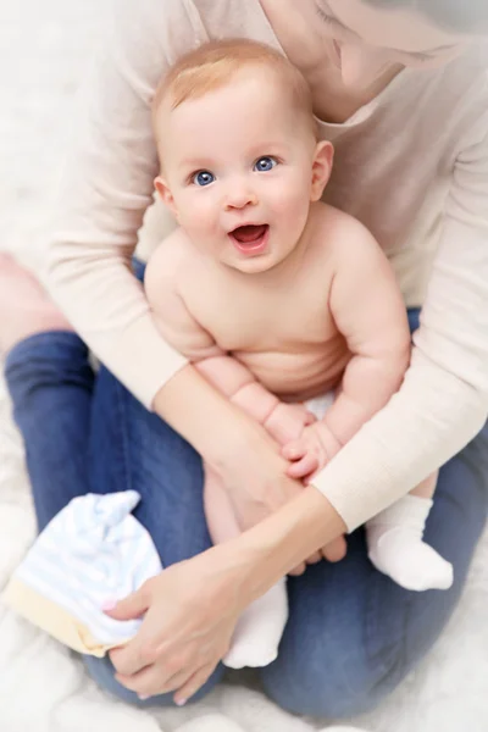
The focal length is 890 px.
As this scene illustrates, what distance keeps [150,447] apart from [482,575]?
43 centimetres

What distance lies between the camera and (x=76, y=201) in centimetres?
91

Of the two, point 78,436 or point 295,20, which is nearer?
point 295,20

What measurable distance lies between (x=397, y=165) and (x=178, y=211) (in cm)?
22

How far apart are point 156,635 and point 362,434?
0.89 feet

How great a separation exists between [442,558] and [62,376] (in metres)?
0.50

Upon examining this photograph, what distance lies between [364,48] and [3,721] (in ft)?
2.37

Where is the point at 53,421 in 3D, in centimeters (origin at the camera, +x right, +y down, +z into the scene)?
(-23, 7, 105)

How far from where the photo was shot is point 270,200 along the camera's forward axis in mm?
774

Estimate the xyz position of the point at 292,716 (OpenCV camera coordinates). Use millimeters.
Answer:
(52, 380, 961)

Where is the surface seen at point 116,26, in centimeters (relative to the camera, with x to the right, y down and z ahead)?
(-12, -31, 82)

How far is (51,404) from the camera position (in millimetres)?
1063

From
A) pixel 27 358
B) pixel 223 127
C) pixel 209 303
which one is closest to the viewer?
pixel 223 127

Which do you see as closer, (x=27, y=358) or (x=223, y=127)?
(x=223, y=127)

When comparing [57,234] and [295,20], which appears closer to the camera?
[295,20]

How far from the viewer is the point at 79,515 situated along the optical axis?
94 cm

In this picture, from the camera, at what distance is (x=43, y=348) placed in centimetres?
111

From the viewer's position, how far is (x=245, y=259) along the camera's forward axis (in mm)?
812

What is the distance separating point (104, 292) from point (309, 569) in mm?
372

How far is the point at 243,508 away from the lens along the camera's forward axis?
909 millimetres

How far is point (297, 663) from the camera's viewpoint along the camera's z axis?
94cm

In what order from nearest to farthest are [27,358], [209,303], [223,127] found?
[223,127] < [209,303] < [27,358]

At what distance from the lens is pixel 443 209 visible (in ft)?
3.06
